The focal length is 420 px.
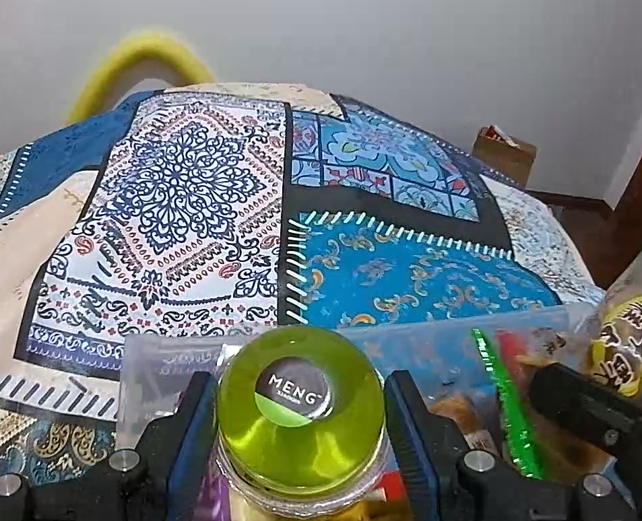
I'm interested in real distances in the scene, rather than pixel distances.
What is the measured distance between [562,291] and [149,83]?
1108 mm

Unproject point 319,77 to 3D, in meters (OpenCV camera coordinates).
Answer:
(0.000, -0.544, 1.145)

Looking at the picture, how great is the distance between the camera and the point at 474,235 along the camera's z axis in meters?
0.369

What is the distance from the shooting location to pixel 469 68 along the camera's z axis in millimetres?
1204

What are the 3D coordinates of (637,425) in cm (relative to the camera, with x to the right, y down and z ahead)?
(9.0, 4.5, 8.4)

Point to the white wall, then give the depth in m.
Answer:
(405, 9), 1.035 m

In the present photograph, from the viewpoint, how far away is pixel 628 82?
130.9cm

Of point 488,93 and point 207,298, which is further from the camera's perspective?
point 488,93

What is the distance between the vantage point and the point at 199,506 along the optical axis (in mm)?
107

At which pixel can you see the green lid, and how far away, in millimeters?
[299,419], 99 millimeters

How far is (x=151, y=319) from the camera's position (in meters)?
0.248

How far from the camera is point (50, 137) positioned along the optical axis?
1.411 feet

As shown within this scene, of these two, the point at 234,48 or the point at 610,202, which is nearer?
the point at 234,48

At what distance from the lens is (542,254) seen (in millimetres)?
380

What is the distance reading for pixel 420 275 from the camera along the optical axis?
0.968 ft

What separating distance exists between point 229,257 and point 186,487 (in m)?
0.226

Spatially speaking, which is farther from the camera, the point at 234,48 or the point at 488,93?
the point at 488,93

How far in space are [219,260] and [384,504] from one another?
0.209 meters

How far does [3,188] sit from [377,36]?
3.458 ft
